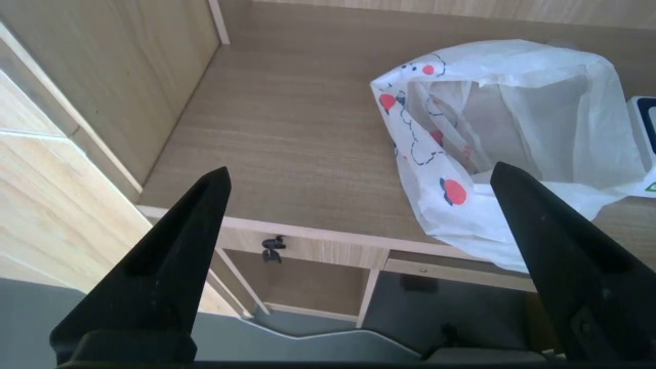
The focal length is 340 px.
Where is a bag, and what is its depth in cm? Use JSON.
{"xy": [514, 101], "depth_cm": 48.9}
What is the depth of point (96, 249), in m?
0.582
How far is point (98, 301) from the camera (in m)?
0.073
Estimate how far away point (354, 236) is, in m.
0.390
